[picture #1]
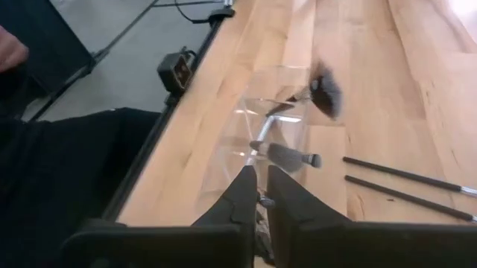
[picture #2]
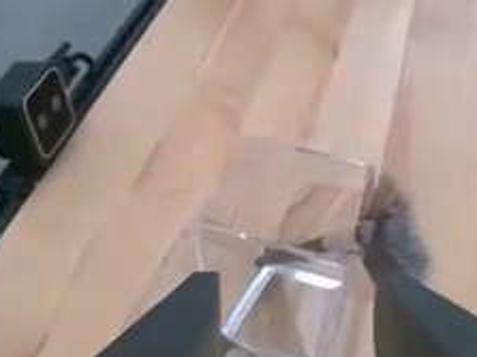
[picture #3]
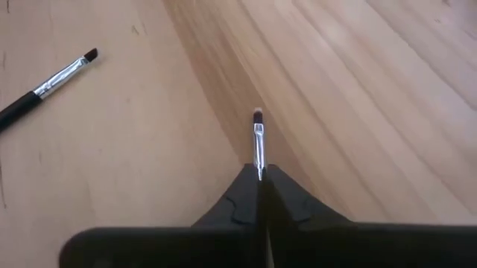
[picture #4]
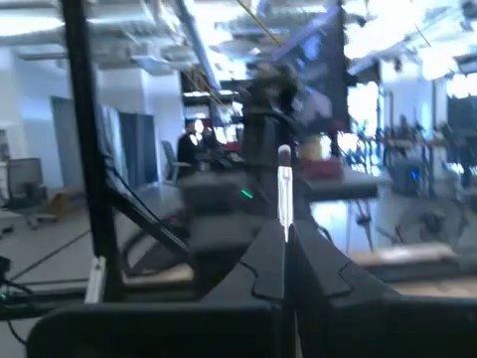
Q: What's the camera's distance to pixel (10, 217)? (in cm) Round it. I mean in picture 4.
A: 425
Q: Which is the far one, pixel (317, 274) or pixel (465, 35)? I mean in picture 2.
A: pixel (465, 35)
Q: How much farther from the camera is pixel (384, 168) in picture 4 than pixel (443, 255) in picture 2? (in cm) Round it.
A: 418
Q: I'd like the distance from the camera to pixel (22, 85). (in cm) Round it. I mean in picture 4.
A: 447
